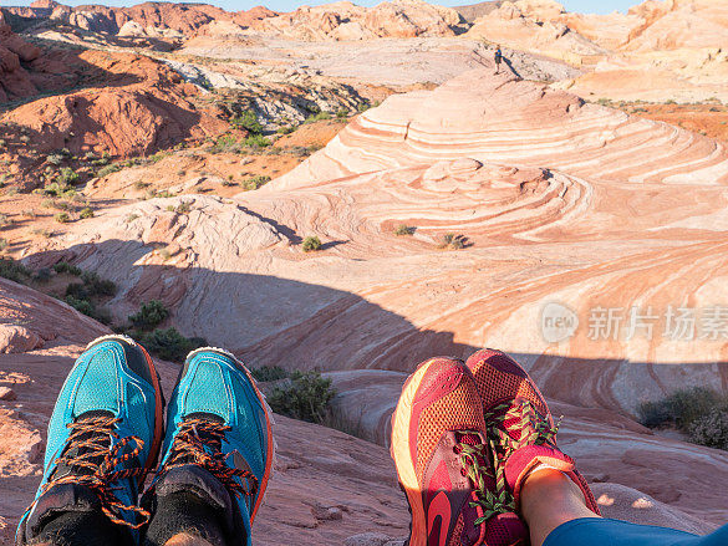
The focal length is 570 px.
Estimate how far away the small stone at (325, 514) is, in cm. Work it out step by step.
Opposite edges: (311, 512), (343, 512)
Actual size ≈ 16.0 cm
Size in pixels = 343 - 311 = 32 px
Distance from the camera = focal length · actual size / size in pixels = 570 · 16.0 / 32 = 285.0 cm
